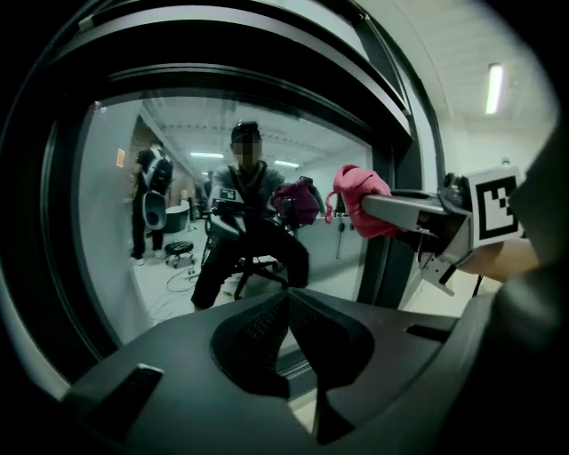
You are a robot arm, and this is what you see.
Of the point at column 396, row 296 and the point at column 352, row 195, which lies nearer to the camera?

the point at column 352, row 195

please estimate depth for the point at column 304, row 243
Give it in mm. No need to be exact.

about 1119 millimeters

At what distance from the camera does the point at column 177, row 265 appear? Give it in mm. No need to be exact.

about 1209 millimeters

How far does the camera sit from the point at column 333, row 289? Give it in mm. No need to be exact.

about 964 millimeters

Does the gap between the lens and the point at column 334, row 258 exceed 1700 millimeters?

no

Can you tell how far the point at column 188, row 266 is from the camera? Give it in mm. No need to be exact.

about 1233 millimeters

